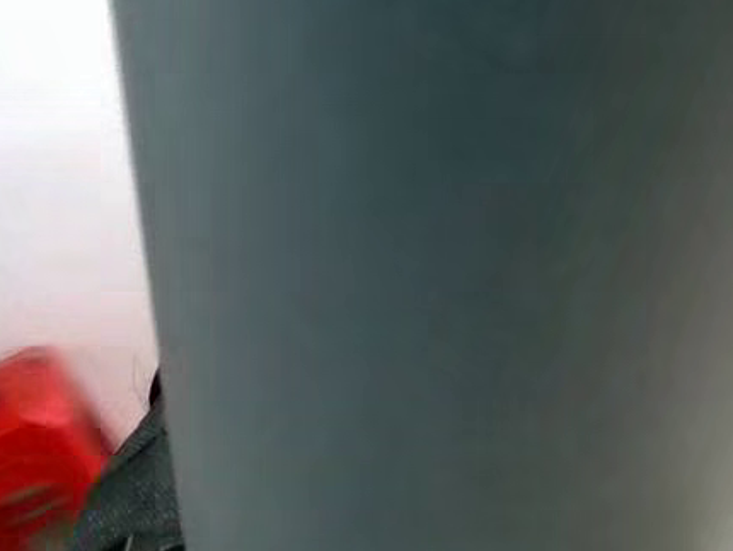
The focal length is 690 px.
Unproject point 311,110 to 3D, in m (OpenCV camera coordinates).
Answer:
(-0.003, -0.010, 0.040)

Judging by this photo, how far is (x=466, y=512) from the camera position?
0.168 ft

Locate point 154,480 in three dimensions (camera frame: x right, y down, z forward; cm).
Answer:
(-2.2, 2.1, 6.9)

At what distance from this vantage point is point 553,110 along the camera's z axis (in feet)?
0.127

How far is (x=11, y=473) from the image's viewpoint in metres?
0.866

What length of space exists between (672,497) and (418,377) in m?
0.022

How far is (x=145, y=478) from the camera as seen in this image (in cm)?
6.9

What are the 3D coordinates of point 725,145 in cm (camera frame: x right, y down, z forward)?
(2.1, -0.8, 4.1)

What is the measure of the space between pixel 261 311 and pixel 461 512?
2.1cm

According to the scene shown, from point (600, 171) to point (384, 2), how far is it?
0.61 inches

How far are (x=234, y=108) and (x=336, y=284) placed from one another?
13 mm

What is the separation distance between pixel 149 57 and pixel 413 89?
20 mm

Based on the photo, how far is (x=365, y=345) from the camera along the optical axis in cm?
4.6

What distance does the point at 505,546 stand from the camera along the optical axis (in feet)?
0.174

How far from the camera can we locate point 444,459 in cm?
4.9

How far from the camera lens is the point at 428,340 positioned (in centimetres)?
4.5

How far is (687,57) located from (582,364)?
0.019 meters

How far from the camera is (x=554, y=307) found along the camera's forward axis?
0.143 feet
